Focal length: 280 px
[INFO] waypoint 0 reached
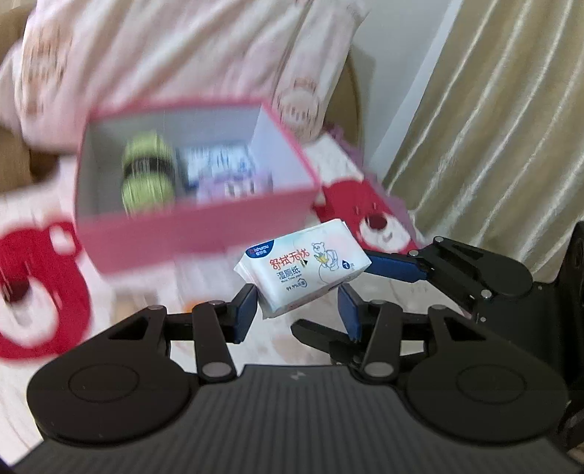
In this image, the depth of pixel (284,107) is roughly 468 millimeters.
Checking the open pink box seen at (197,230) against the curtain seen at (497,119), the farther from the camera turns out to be the curtain.
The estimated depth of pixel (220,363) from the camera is 65 millimeters.
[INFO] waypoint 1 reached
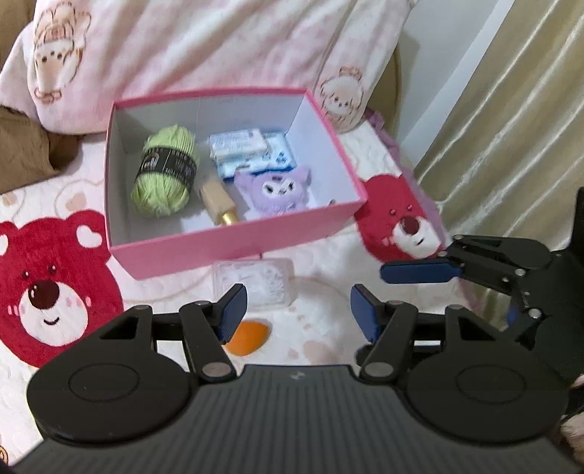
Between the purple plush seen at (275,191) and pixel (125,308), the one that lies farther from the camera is the purple plush seen at (275,191).
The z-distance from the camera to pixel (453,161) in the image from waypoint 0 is 660 millimeters.
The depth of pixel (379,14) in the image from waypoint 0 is 570 millimeters.
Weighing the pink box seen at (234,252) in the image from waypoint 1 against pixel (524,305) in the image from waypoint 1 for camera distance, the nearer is pixel (524,305) in the image from waypoint 1.
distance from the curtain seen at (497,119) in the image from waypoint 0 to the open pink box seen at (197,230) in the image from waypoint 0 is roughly 734 millimeters
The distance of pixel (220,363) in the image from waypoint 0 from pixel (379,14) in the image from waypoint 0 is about 873 millimeters.
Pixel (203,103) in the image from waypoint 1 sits 332 millimeters from the camera.
